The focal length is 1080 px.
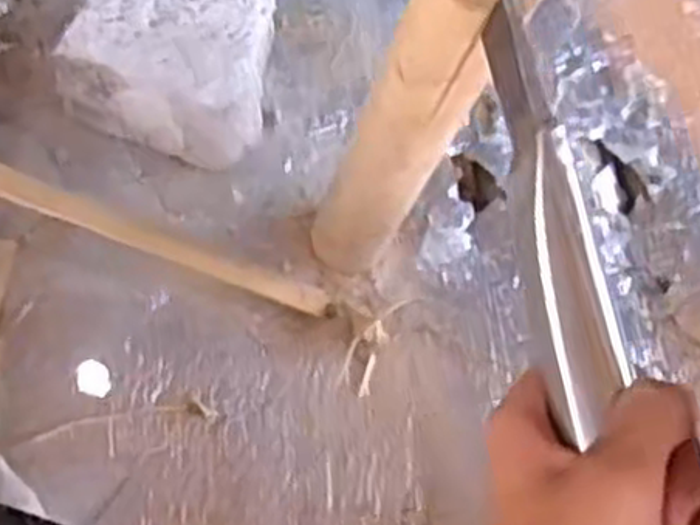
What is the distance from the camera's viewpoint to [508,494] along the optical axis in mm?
372

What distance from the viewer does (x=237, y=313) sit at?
665 millimetres

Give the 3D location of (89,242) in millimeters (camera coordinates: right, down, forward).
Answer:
(-167, -13, 676)

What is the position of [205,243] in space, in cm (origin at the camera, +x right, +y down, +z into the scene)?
(-9.4, -1.2, 68.6)

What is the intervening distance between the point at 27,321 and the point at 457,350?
264mm

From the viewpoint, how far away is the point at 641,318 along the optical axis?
27.64 inches

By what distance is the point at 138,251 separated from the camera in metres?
0.671

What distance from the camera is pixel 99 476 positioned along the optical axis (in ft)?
1.997

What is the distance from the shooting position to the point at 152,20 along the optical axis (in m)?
0.680

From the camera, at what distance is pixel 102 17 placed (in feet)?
2.216

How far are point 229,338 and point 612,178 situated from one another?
28.0 centimetres

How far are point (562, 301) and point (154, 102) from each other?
0.366 m

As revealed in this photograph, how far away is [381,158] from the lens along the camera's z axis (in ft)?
1.836

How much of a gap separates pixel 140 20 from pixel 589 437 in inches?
16.93

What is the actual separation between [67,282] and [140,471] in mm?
131

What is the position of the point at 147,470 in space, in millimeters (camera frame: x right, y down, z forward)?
(-117, 118, 616)

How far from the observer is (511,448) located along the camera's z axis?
0.381m
